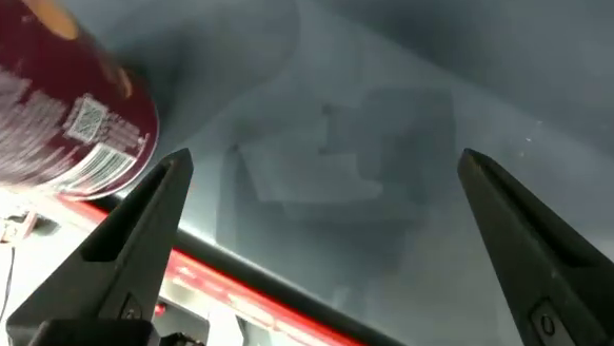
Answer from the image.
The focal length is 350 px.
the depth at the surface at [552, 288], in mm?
79 mm
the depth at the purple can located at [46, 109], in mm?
90 mm
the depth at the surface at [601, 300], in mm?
71 mm
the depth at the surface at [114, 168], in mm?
135 mm
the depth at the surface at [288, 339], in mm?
165 mm
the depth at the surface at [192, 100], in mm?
169 mm
